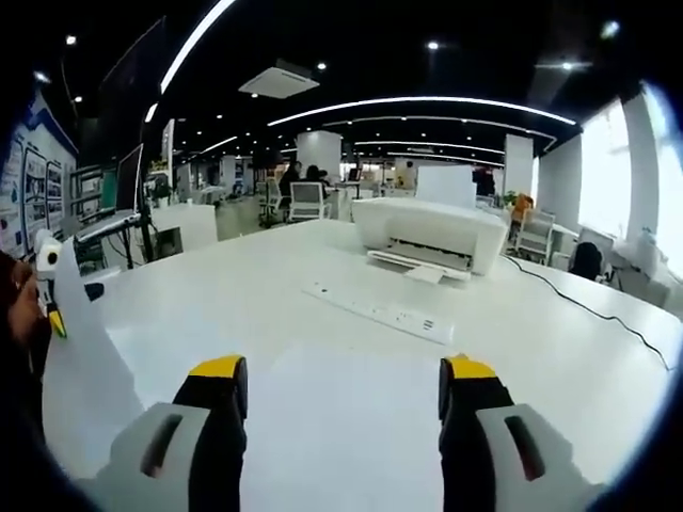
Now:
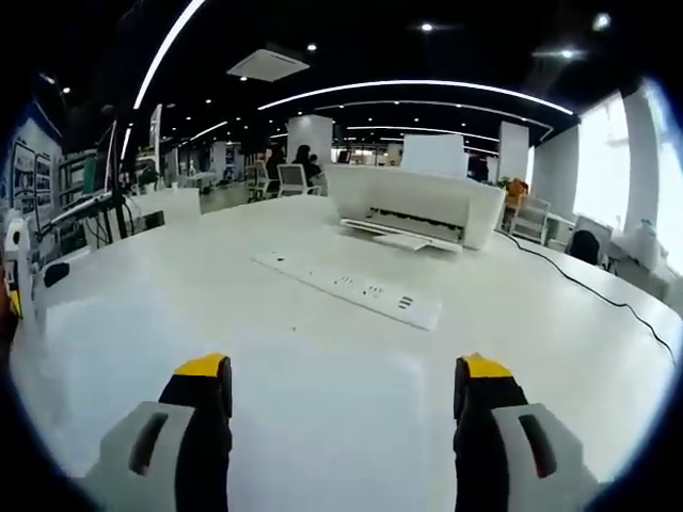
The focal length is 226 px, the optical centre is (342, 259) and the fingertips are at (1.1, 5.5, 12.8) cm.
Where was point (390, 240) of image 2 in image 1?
[416, 276]
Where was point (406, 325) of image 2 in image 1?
[429, 342]
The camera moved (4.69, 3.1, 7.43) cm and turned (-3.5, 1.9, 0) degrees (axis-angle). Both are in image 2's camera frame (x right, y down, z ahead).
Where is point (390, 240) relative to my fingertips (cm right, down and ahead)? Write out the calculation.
In image 1: (416, 276)
Lens distortion: too large to triangulate
Estimated depth ~ 32.0 cm
Right of the camera = (x - centre x) * depth / focal length = (390 - 342) * 32.0 / 226 = 6.8 cm
Down from the camera = (y - centre y) * depth / focal length = (240 - 259) * 32.0 / 226 = -2.7 cm
From the fingertips = (right, down, depth) - fingertips = (6.8, -2.7, 32.0) - (1.1, 5.5, 12.8) = (5.7, -8.2, 19.2) cm
Between the fingers? no
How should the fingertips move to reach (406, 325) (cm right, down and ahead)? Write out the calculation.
In image 1: (429, 342)
Lens distortion: too large to triangulate
Estimated depth ~ 21.6 cm
Right of the camera ~ 6.5 cm
Down from the camera ~ 6.8 cm
From the fingertips = (right, down, depth) - fingertips = (6.5, 6.8, 21.6) - (1.1, 5.5, 12.8) = (5.4, 1.3, 8.8) cm
Between the fingers? no
